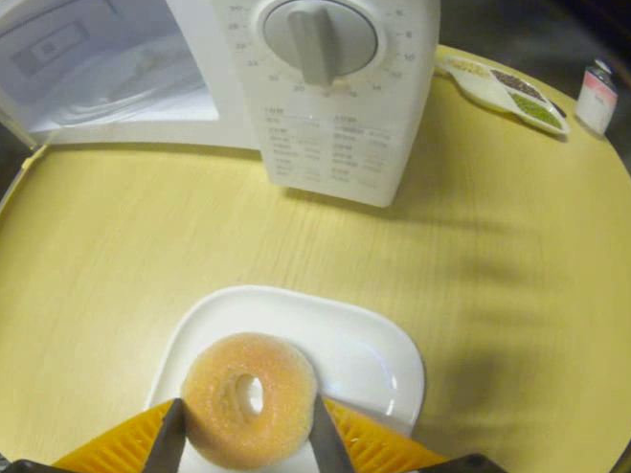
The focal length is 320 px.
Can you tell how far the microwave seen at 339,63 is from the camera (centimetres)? Its depth is about 10.5 cm.
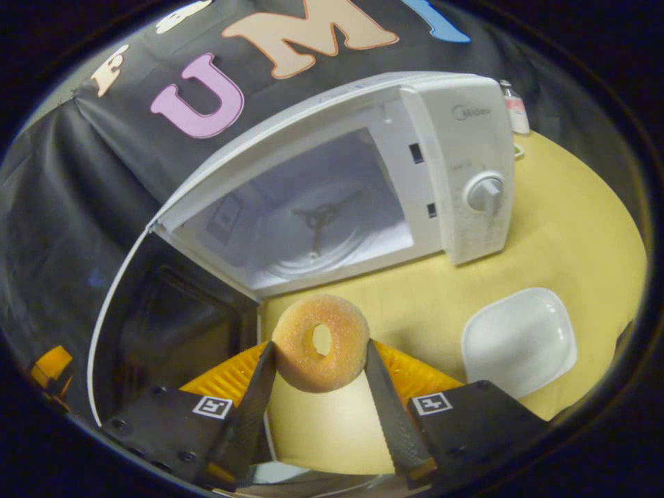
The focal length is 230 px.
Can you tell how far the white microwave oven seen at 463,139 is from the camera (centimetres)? Its depth is about 12.8 cm.
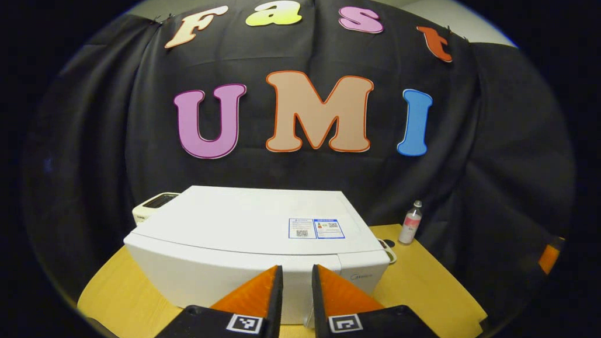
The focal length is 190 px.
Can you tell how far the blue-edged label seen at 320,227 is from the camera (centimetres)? Its depth is about 25.6 cm.
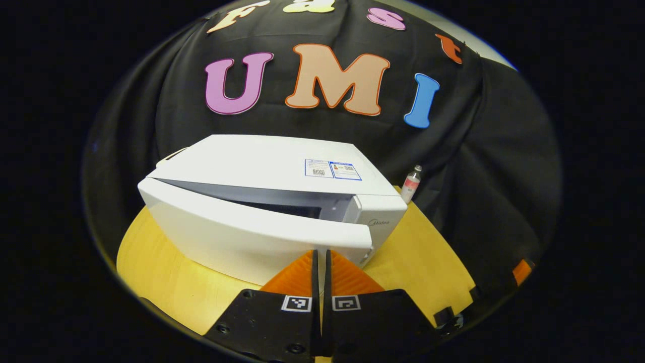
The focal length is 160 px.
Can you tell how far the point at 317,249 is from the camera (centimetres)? Its depth is about 13.7 cm.
